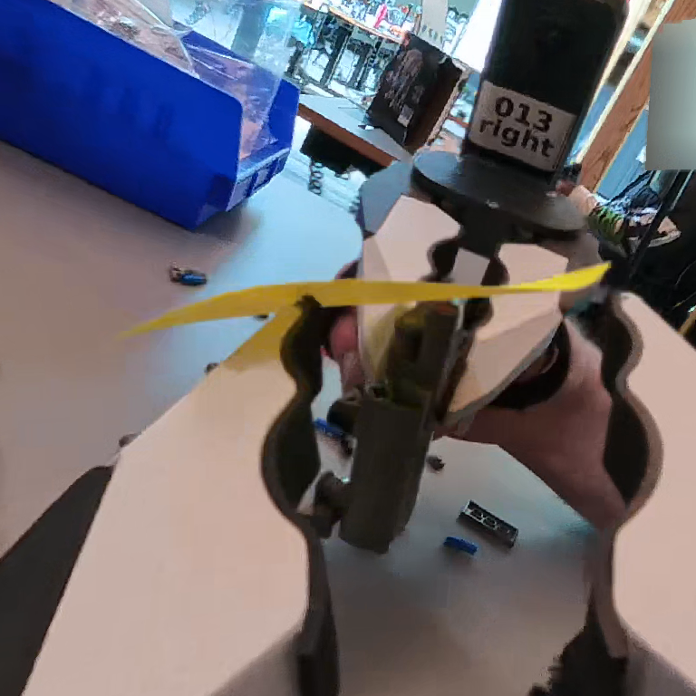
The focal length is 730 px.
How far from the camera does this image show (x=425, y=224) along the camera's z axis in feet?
0.830

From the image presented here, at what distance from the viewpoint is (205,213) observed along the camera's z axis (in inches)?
22.06

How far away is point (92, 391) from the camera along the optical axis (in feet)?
1.123

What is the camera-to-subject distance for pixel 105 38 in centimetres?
50.4

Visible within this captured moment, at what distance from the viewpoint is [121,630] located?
0.074m

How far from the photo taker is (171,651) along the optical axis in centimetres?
7.1

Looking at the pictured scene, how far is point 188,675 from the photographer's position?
0.068 metres

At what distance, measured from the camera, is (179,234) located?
54.5 cm

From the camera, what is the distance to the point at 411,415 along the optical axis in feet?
0.579
